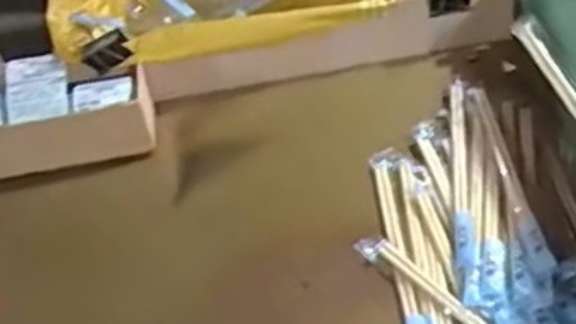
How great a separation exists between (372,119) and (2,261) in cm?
34.5

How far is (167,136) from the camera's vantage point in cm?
82.4

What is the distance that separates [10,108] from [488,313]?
0.45m

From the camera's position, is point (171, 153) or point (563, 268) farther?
point (171, 153)

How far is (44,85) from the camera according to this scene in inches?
31.22

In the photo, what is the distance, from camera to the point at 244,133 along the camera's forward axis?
2.685ft

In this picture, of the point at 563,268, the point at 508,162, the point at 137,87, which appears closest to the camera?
the point at 563,268

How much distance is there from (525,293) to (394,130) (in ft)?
0.69

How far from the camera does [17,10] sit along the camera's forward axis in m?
1.83

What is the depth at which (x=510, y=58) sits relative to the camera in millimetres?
834

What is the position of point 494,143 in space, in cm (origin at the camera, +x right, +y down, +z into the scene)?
(18.2, -1.6, 73.5)

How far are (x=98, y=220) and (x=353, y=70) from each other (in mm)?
275

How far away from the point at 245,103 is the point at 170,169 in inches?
3.71

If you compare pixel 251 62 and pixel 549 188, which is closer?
pixel 549 188

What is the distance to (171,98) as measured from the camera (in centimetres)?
83.1

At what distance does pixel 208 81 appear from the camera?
828 mm

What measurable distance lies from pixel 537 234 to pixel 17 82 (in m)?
0.47

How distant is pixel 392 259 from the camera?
0.69m

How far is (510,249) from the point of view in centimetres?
65.1

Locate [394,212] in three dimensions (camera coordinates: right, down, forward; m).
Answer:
(0.091, 0.044, 0.724)

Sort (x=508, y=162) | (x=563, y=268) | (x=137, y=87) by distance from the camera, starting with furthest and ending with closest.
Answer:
(x=137, y=87) → (x=508, y=162) → (x=563, y=268)

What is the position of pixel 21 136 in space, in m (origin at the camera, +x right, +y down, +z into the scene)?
(-0.226, -0.022, 0.773)
